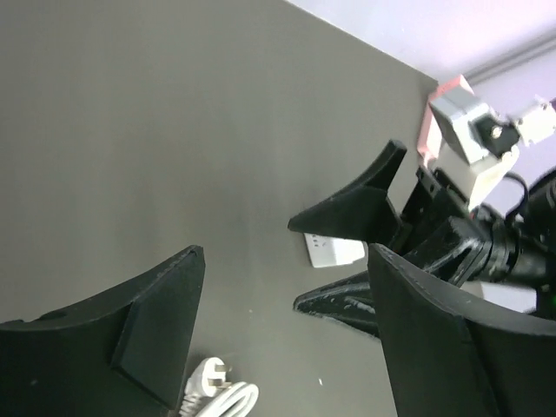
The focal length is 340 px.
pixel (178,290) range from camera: 4.5 inches
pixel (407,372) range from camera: 3.9 inches
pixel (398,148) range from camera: 11.2 inches
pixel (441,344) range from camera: 3.1 inches
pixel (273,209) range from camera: 17.6 inches
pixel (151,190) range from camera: 13.9 inches
